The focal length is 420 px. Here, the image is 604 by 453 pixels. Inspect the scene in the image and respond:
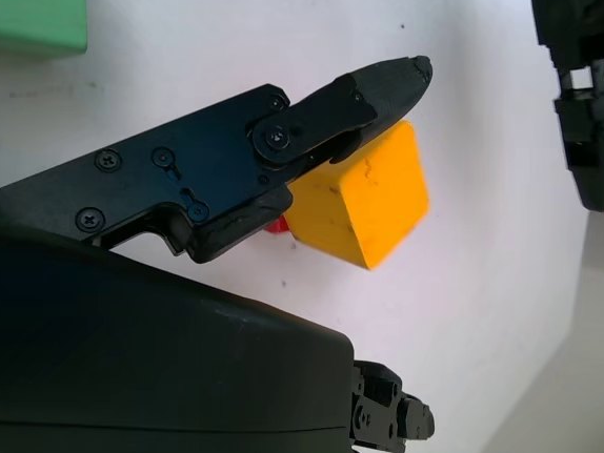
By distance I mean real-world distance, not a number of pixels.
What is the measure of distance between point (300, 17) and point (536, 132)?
0.36m

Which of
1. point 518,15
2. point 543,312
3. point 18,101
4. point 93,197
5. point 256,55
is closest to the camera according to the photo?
point 93,197

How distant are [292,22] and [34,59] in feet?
0.42

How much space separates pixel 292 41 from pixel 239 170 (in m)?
0.18

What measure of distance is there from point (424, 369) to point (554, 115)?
34.4 cm

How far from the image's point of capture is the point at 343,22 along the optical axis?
0.843 feet

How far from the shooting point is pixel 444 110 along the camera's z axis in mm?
346

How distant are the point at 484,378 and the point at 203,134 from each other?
0.56 meters

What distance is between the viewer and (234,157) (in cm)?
8.6

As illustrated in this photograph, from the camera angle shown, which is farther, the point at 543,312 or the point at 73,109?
the point at 543,312

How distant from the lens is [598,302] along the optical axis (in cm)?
87.5

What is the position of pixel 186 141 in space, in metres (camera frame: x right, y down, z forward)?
(-0.022, -0.016, 0.081)

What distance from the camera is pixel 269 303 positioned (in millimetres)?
264

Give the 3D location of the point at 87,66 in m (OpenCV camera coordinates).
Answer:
(-0.088, -0.066, 0.174)

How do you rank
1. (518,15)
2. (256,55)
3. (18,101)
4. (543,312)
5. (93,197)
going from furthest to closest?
(543,312)
(518,15)
(256,55)
(18,101)
(93,197)

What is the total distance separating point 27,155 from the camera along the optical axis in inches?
6.62

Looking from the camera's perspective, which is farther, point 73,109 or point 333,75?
point 333,75

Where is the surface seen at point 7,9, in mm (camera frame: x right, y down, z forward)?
(-81, -59, 118)

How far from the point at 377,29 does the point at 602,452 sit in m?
0.75

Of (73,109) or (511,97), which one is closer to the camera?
(73,109)

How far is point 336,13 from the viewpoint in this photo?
251 mm

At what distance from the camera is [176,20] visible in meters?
0.19

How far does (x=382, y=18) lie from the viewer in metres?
0.28
